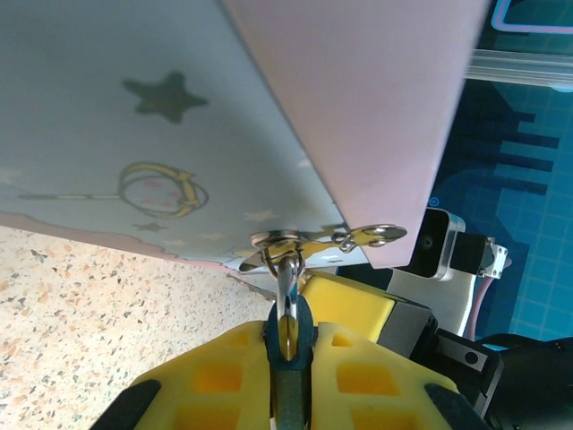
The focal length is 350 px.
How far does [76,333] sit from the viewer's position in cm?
14.5

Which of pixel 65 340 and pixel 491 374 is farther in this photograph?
pixel 491 374

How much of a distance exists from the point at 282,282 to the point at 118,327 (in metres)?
0.124

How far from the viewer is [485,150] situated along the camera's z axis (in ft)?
2.098

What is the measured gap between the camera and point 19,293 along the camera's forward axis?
0.119m

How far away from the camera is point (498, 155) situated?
2.072 ft

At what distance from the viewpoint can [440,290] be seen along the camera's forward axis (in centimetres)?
20.3

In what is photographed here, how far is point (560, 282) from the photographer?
22.42 inches

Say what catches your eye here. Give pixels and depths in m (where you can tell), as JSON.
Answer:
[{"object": "small dark blue padlock", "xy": [289, 385], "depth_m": 0.075}, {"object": "metal hasp", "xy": [358, 237]}, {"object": "pale blue cartoon tin", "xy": [134, 116]}]

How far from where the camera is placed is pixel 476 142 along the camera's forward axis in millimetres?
647

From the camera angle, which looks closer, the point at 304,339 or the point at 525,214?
the point at 304,339

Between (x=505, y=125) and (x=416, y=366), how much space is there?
2.322 ft

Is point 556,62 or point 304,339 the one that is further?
point 556,62

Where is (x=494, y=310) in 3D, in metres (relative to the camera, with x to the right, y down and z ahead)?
(0.358, 0.165, 0.593)

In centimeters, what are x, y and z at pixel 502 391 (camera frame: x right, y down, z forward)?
(13.2, 10.7, 21.0)

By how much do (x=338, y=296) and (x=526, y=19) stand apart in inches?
25.00

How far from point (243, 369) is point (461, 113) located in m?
0.723

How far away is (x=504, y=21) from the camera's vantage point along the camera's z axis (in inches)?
22.06
